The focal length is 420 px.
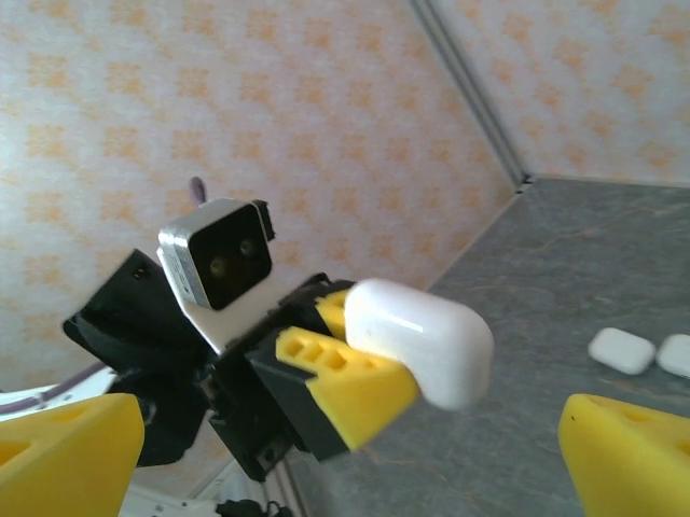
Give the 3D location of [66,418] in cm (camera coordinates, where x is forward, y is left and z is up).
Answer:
(7.8, 5.3, -3.0)

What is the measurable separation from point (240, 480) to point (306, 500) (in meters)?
0.18

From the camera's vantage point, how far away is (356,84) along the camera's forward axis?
74.8 cm

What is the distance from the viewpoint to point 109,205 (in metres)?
0.65

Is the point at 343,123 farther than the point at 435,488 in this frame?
Yes

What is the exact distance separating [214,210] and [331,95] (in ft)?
1.97

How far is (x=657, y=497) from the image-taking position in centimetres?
6.6

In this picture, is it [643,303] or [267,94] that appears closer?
[643,303]

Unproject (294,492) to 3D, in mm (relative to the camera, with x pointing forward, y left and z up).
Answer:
(637, 83, -362)

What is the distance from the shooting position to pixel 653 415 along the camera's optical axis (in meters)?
0.08

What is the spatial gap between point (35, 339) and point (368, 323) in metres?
0.70

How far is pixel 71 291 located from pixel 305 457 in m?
0.45

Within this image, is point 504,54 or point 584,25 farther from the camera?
point 504,54

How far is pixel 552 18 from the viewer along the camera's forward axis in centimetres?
59.7

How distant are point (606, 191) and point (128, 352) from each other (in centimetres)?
73.0

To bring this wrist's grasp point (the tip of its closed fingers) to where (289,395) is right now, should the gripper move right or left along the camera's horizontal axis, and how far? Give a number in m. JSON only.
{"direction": "left", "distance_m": 0.025}

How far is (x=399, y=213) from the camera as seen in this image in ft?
2.75

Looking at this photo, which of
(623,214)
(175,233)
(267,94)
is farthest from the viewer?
(267,94)

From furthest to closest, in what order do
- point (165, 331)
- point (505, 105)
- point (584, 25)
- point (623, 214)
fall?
1. point (505, 105)
2. point (623, 214)
3. point (584, 25)
4. point (165, 331)

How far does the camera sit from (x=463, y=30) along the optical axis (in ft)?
2.46

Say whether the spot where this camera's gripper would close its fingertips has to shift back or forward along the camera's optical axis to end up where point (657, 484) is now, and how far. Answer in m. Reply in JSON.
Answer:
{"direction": "back", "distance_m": 0.028}

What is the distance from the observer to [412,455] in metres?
0.56

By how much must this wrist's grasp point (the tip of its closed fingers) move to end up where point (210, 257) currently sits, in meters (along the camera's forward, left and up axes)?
(0.092, 0.061, 0.034)

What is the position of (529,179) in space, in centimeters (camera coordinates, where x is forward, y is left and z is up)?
(88.9, -38.2, 16.0)

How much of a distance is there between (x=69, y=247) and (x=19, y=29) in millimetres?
300

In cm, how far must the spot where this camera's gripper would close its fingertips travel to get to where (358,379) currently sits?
6.5

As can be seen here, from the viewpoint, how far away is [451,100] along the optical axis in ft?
2.71
